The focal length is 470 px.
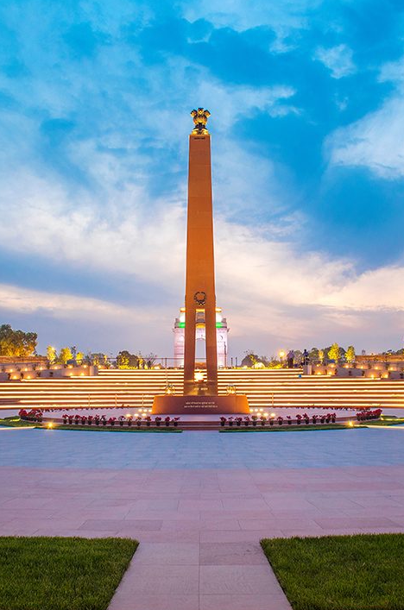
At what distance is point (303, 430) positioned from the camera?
22235 mm

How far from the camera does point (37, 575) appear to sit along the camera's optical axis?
563 cm

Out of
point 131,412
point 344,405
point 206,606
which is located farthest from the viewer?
point 344,405

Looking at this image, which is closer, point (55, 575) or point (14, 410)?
point (55, 575)

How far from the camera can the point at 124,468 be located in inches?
529

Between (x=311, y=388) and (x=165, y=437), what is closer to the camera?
(x=165, y=437)

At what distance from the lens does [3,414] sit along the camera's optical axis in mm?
30273

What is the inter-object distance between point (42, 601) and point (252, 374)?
131 ft

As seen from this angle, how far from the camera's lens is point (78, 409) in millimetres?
31650

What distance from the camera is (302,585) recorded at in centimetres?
539

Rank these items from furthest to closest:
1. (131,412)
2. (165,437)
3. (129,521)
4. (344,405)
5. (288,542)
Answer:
(344,405) → (131,412) → (165,437) → (129,521) → (288,542)

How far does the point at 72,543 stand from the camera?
6.85 metres

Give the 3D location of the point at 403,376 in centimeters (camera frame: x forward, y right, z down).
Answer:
(4151, 1766, 629)

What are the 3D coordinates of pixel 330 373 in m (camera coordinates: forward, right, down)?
(46.63, 12.63, 6.73)

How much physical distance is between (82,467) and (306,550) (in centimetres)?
871

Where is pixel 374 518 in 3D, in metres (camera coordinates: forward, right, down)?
(8.37, 3.04, 3.78)

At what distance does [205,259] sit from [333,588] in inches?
1149

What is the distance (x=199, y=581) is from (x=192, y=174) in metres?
31.3

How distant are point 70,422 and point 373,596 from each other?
815 inches

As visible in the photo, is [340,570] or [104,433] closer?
[340,570]

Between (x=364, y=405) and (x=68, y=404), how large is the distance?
2200cm

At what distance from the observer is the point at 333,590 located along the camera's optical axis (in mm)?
5237

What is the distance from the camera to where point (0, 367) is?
4782 centimetres
